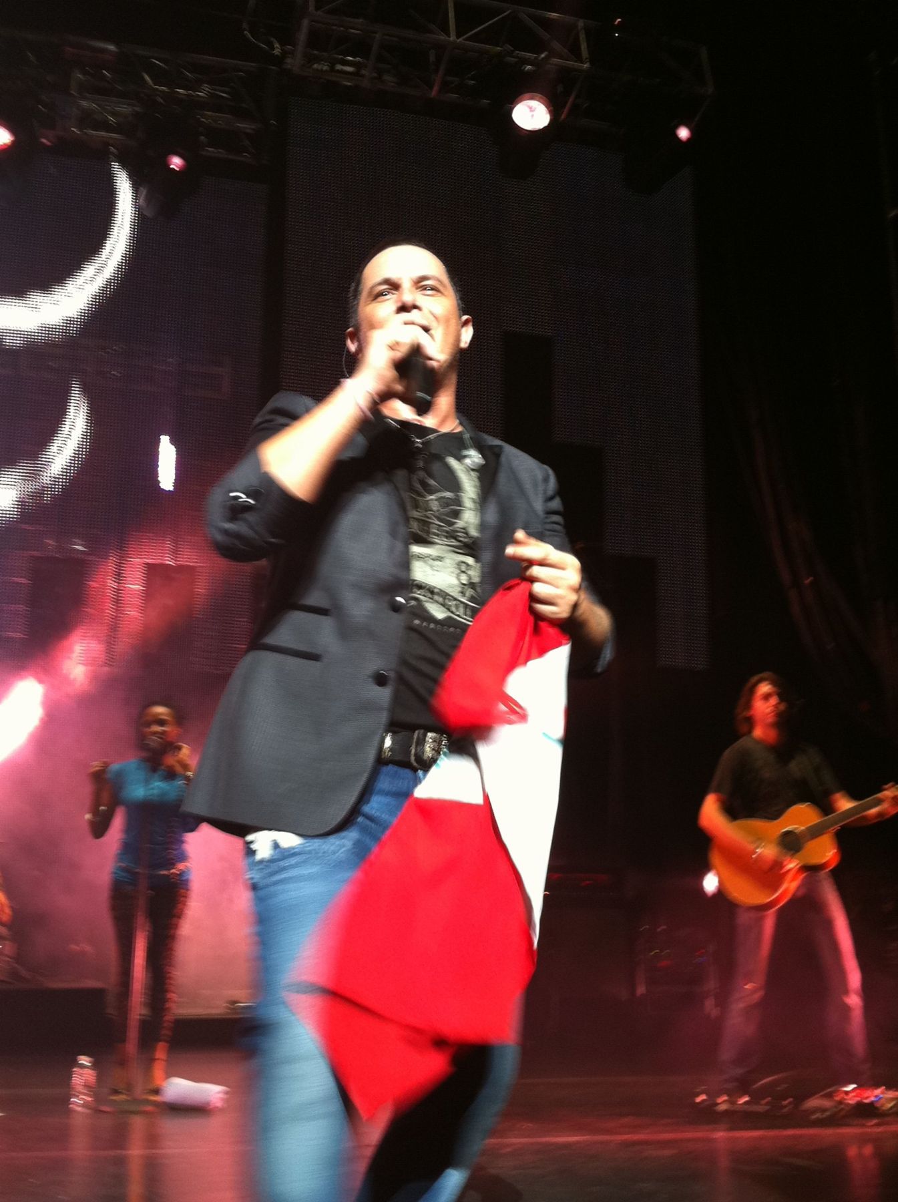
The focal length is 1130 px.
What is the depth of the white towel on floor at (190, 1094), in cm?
417.6
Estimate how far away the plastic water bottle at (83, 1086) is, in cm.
476.8
